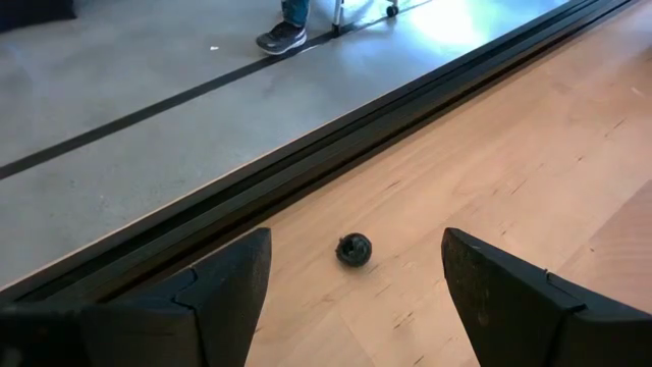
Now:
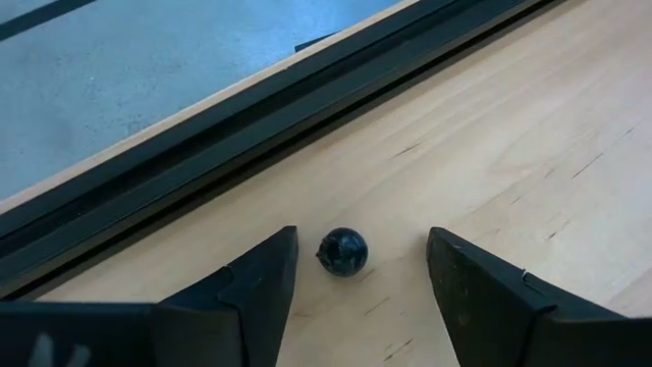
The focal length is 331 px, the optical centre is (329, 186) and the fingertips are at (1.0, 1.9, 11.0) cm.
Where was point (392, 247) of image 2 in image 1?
[390, 250]
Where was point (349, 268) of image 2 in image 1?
[360, 259]
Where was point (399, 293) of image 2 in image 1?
[399, 279]
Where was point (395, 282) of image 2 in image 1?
[396, 273]
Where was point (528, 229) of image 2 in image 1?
[486, 230]
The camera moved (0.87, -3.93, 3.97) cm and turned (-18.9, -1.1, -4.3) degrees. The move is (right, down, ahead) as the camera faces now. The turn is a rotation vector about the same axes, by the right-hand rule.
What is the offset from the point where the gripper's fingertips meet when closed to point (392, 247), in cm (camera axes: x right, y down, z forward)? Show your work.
Same point in image 1: (390, 250)
Lens distortion: small
Corrected for the turn = (390, 250) rotated by (18.9, 1.1, 4.3) degrees = (395, 144)
Parallax in y = 144 − 247 = -103 px
Pixels from centre = 144 − 186 = -42 px
Depth = (focal length × move down − pixels from centre × move ahead) ÷ parallax = (331 × (-3.93) − (-42) × 3.97) ÷ (-103) = (-1300.83 − (-166.74)) ÷ (-103) = -1134.09 ÷ (-103) = 11.0 cm
Right of the camera = (x − centre x) × depth ÷ focal length = (392 − 329) × 11.0 ÷ 331 = 2.1 cm
Down from the camera = (y − centre y) × depth ÷ focal length = (247 − 186) × 11.0 ÷ 331 = 2.0 cm
Offset = (right, down, depth) − fingertips = (2.1, 2.0, 11.0) − (1.0, 1.9, 11.0) = (1.1, 0.1, 0.0) cm
Between the fingers? yes
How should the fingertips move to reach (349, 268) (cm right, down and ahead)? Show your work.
Same point in image 1: (360, 259)
Lens distortion: small
Corrected for the turn = (360, 259) rotated by (18.9, 1.1, 4.3) degrees = (364, 151)
Parallax in y = 151 − 268 = -117 px
Pixels from centre = 151 − 186 = -35 px
Depth = (focal length × move down − pixels from centre × move ahead) ÷ parallax = (331 × (-3.93) − (-35) × 3.97) ÷ (-117) = (-1300.83 − (-138.95)) ÷ (-117) = -1161.88 ÷ (-117) = 9.9 cm
Right of the camera = (x − centre x) × depth ÷ focal length = (349 − 329) × 9.9 ÷ 331 = 0.6 cm
Down from the camera = (y − centre y) × depth ÷ focal length = (268 − 186) × 9.9 ÷ 331 = 2.5 cm
Offset = (right, down, depth) − fingertips = (0.6, 2.5, 9.9) − (1.0, 1.9, 11.0) = (-0.4, 0.6, -1.1) cm
Between the fingers? yes
